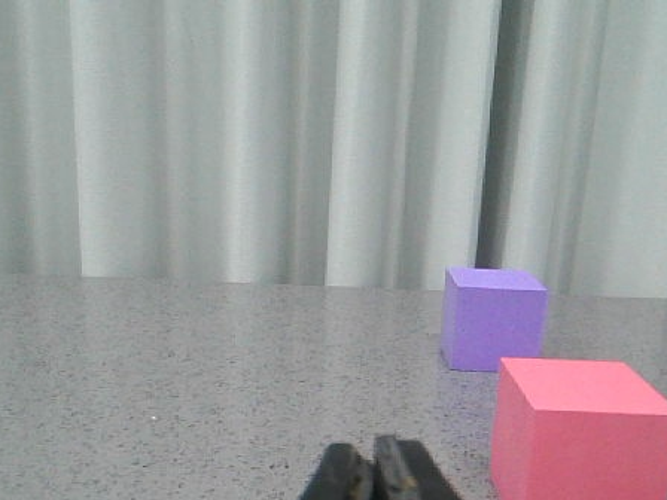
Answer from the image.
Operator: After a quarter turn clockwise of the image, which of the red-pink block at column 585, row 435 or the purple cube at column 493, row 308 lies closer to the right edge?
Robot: the purple cube
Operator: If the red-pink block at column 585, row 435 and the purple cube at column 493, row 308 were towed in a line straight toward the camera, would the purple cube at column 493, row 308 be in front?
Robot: no
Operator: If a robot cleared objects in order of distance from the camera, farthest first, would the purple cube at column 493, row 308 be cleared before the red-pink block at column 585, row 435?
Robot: yes
